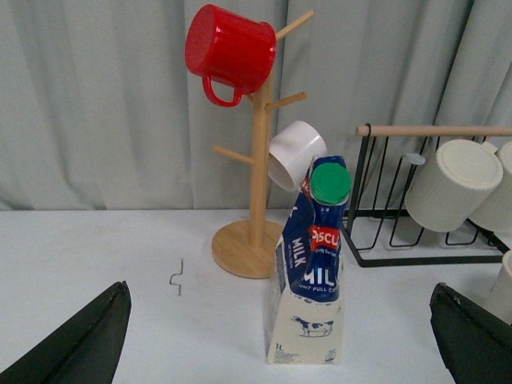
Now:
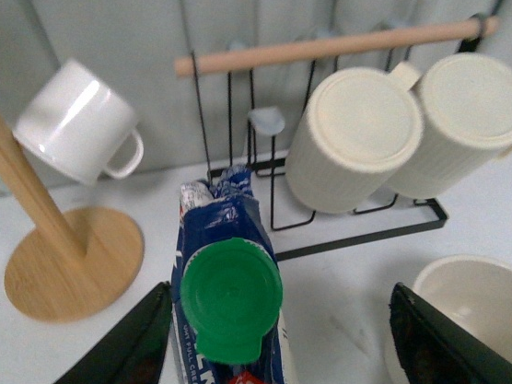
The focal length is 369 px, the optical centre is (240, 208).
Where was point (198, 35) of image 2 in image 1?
[356, 119]
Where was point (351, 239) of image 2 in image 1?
[444, 259]
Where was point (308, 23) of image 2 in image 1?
[421, 120]
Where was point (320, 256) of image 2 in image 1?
[423, 266]
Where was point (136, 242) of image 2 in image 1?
hidden
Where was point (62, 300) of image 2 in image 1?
[254, 264]
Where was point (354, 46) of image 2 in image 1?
[455, 132]
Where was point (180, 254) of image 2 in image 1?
moved
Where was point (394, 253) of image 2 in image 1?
[476, 272]
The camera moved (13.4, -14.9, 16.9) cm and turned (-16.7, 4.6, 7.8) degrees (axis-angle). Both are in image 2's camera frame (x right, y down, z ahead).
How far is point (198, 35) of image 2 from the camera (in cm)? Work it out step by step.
In image 1: (356, 119)
Lens distortion: small
Without the rotation = (356, 119) rotated by (16.7, -4.6, -7.8) degrees = (315, -19)
Disparity in x = 315 - 198 = 117 px
Pixels from centre = 315 - 240 = 75 px
Depth = (focal length * move right - pixels from centre * move ahead) / disparity = (369 * 13.4 - 75 * 16.9) / 117 = (4944.6 - 1267.5) / 117 = 3677.1 / 117 = 31.4 cm
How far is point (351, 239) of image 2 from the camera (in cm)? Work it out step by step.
In image 1: (444, 259)
Lens distortion: small
Without the rotation = (444, 259) rotated by (16.7, -4.6, -7.8) degrees = (407, 125)
Disparity in y = 125 - 239 = -114 px
Pixels from centre = 125 - 208 = -83 px
Depth = (focal length * move down - pixels from centre * move ahead) / disparity = (369 * (-14.9) - (-83) * 16.9) / (-114) = (-5498.1 - (-1402.7)) / (-114) = -4095.4 / (-114) = 35.9 cm
